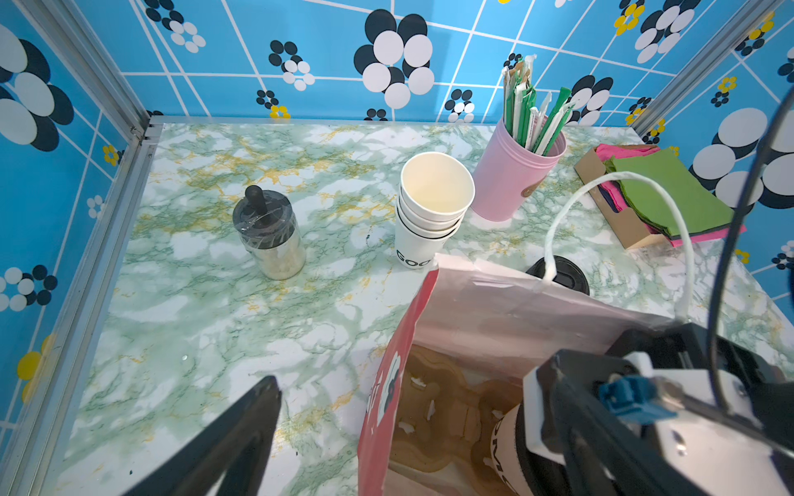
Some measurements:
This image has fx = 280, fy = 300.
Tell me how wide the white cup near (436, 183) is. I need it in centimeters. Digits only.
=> 8.8
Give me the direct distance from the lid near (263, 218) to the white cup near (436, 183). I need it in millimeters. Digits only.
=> 211
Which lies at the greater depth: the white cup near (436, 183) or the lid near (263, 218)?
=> white cup
